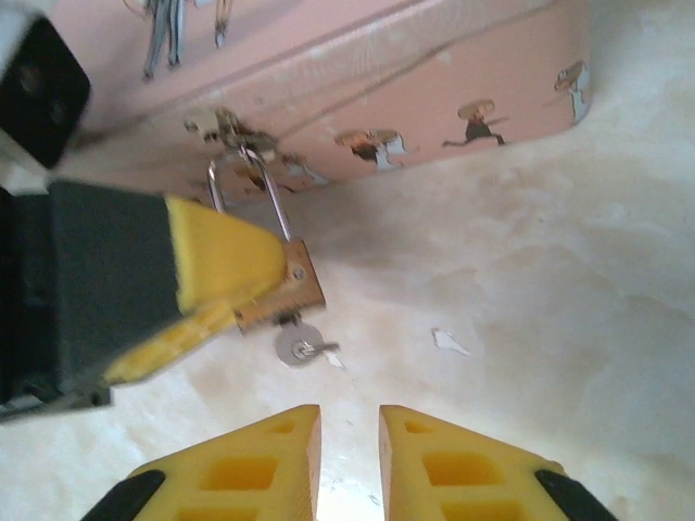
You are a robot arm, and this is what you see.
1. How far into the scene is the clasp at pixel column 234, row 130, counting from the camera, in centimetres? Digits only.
15.8
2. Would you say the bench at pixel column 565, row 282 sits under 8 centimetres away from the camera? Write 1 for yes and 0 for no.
0
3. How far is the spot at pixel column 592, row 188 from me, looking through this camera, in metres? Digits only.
0.156
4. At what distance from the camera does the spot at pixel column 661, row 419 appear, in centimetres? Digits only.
13.2
